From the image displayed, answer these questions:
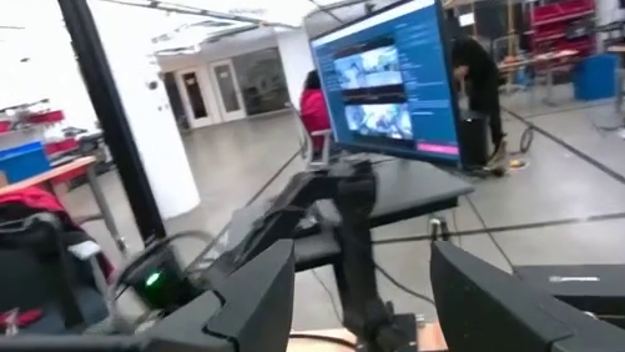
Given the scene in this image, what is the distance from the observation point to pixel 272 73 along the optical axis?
18.940 ft

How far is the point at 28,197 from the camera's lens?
198.2 centimetres

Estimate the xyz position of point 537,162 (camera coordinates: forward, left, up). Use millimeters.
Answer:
(3961, -2247, 131)

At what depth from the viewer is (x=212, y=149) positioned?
19.389 ft

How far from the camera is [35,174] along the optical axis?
3.238m

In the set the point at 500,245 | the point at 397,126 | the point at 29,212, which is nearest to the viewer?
the point at 397,126

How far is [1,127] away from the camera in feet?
16.159

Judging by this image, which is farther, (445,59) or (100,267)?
(100,267)

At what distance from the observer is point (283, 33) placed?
5603mm

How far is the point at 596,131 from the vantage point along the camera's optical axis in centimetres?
445.2

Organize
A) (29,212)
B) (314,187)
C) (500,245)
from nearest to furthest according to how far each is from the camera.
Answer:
(314,187) → (29,212) → (500,245)

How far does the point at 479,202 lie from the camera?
339.5cm

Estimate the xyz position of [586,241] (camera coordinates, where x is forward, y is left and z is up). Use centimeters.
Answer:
(252.7, -177.2, -42.2)

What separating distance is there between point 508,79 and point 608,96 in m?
1.291

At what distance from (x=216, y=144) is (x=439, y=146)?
17.188 feet

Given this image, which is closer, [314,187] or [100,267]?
[314,187]

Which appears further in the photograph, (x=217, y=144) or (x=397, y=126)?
(x=217, y=144)

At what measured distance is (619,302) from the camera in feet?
5.581

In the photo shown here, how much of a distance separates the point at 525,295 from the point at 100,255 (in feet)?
7.509

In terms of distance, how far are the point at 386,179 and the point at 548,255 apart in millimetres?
1702

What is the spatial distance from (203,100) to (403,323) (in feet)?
17.492

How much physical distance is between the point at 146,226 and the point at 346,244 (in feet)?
1.135

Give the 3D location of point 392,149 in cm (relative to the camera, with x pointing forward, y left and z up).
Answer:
(124.0, -24.6, 8.2)
